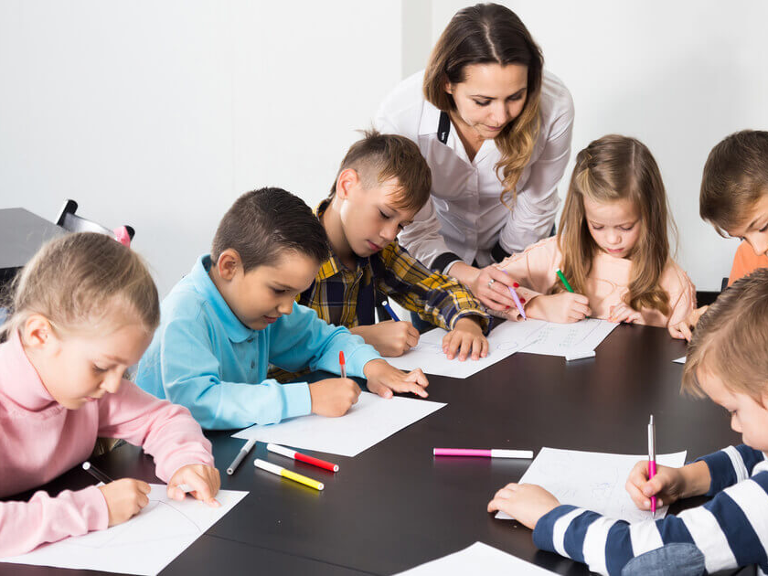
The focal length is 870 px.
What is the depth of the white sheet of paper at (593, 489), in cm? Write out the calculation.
Edge pixels: (533, 461), (683, 465)
True span across the line of sight: about 19.7 cm
Span in the image = sqrt((683 - 533)^2 + (465 - 461)^2) = 150 px
Depth = focal length * true span / span in the image = 870 * 19.7 / 150 = 114.3 cm
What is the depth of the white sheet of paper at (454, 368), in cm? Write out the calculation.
Edge pixels: (385, 359), (516, 348)
True span across the line of sight: about 25.6 cm
Span in the image = sqrt((516 - 385)^2 + (359 - 348)^2) = 131 px
Depth = focal length * true span / span in the image = 870 * 25.6 / 131 = 170.0 cm
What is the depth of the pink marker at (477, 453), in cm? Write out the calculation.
Edge pixels: (433, 451), (533, 454)
True span across the line of sight: about 13.8 cm
Span in the image = sqrt((533 - 433)^2 + (454 - 451)^2) = 100 px
Depth = focal length * true span / span in the image = 870 * 13.8 / 100 = 120.1 cm
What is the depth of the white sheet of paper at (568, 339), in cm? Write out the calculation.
Edge pixels: (519, 351), (617, 324)
True span across the line of sight: about 22.0 cm
Span in the image = sqrt((617 - 519)^2 + (351 - 324)^2) = 102 px
Depth = focal length * true span / span in the image = 870 * 22.0 / 102 = 187.6 cm
